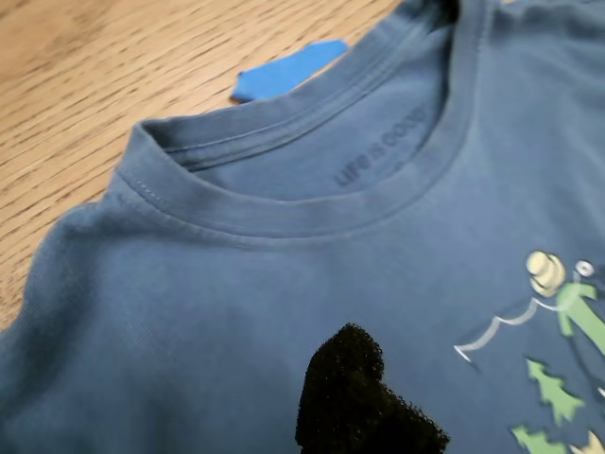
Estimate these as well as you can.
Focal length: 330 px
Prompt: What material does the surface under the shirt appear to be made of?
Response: Wood

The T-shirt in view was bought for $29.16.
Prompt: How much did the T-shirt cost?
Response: The T-shirt cost $29.16.

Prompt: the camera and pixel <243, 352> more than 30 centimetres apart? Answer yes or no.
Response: no

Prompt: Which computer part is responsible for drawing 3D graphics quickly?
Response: The graphics card (GPU).

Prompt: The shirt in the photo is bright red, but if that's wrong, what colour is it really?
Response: Blue

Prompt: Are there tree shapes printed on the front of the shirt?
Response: Yes, green tree shapes.

